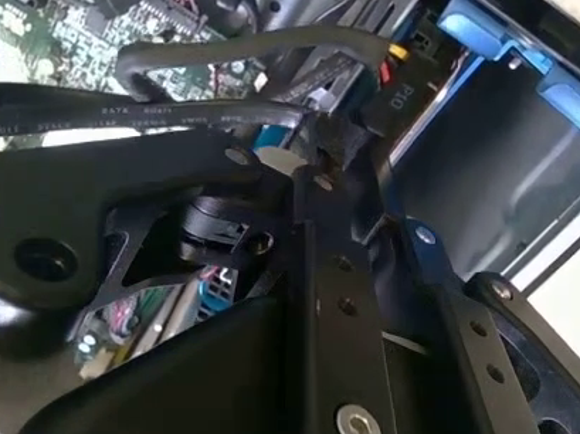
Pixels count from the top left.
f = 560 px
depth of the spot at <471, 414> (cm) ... 7.3
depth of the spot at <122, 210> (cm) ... 8.7
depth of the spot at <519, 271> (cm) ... 15.6
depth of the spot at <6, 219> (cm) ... 7.3
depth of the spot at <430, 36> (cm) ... 14.0
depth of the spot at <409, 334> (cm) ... 9.8
